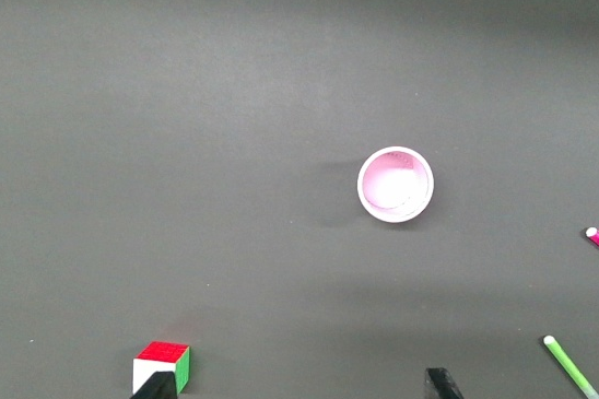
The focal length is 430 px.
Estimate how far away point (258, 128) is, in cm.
59.1
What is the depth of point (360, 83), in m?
0.576
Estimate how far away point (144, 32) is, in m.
0.573
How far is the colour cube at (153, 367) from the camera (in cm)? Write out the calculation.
Real size ~ 7.6 cm
Opposite edges: (133, 367), (188, 367)
Apparent size = 188 - 133 = 55 px
Distance from the camera = focal length * real size / apparent size = 430 * 7.6 / 55 = 59.4 cm
